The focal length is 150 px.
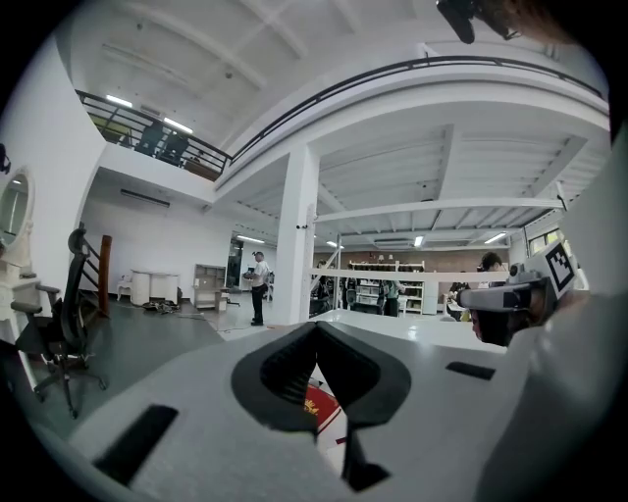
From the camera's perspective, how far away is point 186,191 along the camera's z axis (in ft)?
7.382

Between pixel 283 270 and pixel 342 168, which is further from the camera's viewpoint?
pixel 342 168

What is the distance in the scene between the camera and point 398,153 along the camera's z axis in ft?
5.102

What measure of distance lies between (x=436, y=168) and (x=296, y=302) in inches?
100.16

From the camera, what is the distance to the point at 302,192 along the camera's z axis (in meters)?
1.231

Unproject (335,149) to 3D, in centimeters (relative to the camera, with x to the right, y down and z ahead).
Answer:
(22.7, -105.5, 136.6)

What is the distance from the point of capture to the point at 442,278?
648 millimetres

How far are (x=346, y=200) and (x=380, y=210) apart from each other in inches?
88.55

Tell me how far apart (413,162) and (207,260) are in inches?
200.55

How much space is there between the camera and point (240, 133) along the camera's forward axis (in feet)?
11.461

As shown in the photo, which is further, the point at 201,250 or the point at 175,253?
the point at 201,250

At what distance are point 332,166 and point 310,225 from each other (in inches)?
51.39

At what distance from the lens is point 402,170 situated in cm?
185.3

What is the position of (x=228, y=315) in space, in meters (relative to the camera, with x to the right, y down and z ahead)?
(-2.307, 1.772, 3.490)

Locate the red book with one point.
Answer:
[315,403]

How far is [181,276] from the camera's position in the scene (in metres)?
3.025

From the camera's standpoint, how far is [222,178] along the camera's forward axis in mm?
2450

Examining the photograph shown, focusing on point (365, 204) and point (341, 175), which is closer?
point (341, 175)
